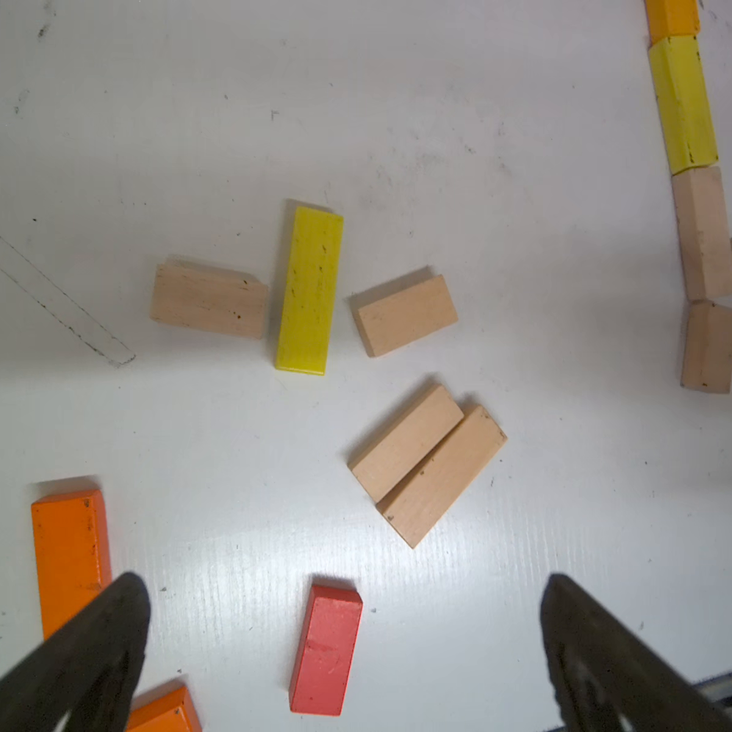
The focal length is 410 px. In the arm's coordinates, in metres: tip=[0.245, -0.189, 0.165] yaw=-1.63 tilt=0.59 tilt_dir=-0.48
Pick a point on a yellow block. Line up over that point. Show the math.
Yellow block: at (308, 298)
Where the gripper would land: (279, 472)
Error right in the image ≈ 0.015 m
Error up in the image ≈ 0.094 m
Image right, in the arm's axes = (cos(yaw), sin(yaw)) = (cos(-1.63), sin(-1.63)) = (-0.059, -0.998)
Image up, in the arm's axes = (-sin(yaw), cos(yaw)) = (0.998, -0.059)
Move = error right × image right + error up × image up = 0.015 × (-0.059, -0.998) + 0.094 × (0.998, -0.059) = (0.093, -0.021) m
Goal = tip + move = (0.245, -0.189) + (0.093, -0.021) = (0.338, -0.210) m
Length of the move = √(0.093² + (-0.021)²) = 0.095 m
Lined up before moving (within 0.02 m)? 0.095 ≥ 0.02, so no
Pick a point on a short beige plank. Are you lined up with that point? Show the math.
Short beige plank: at (410, 313)
Where the gripper would land: (279, 472)
Error right in the image ≈ 0.076 m
Error up in the image ≈ 0.088 m
Image right, in the arm's axes = (cos(yaw), sin(yaw)) = (cos(-1.63), sin(-1.63)) = (-0.059, -0.998)
Image up, in the arm's axes = (-sin(yaw), cos(yaw)) = (0.998, -0.059)
Move = error right × image right + error up × image up = 0.076 × (-0.059, -0.998) + 0.088 × (0.998, -0.059) = (0.083, -0.081) m
Goal = tip + move = (0.245, -0.189) + (0.083, -0.081) = (0.328, -0.270) m
Length of the move = √(0.083² + (-0.081)²) = 0.116 m
Lined up (within 0.02 m)? 0.116 ≥ 0.02, so no
